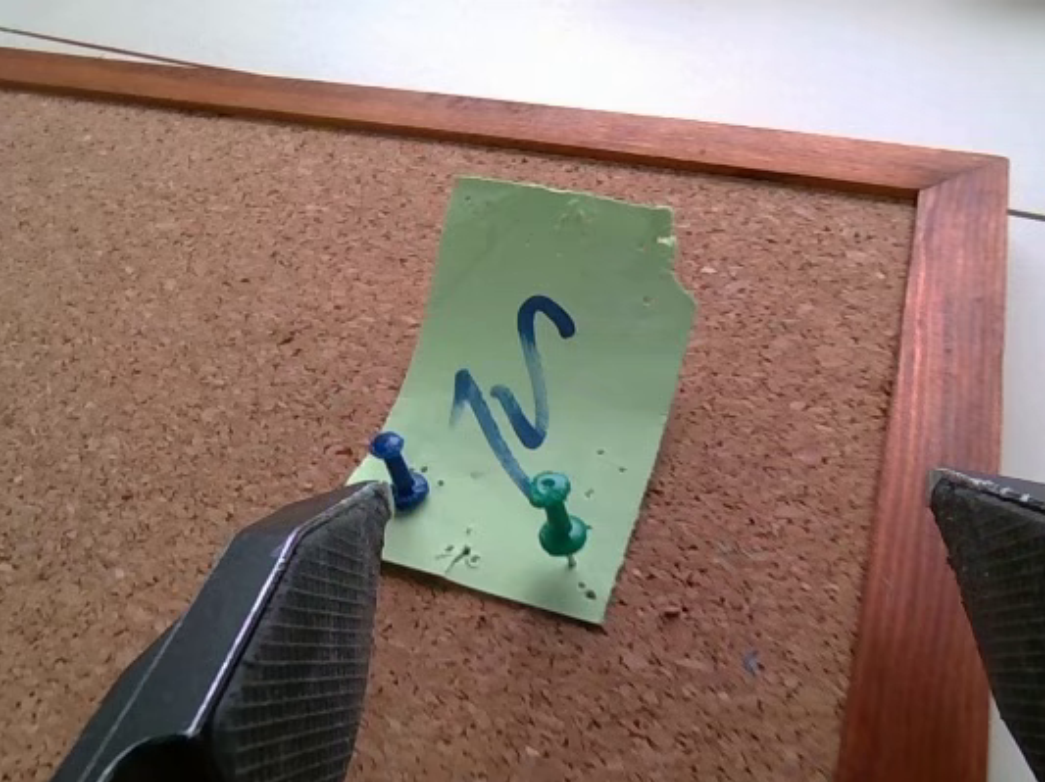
> Which side of the green note at [555, 285] needs a block so the blue-headed pushpin at [387, 445] can't slide sideways into it, right or left, from the camera's view?
left
> From the viewpoint of someone facing the lens, which side is the green note at [555, 285] on when compared to the blue-headed pushpin at [387, 445], left or right?
left
> Sliding the camera sideways to centre the corkboard at [191, 293], which way should it move, right or left?
left
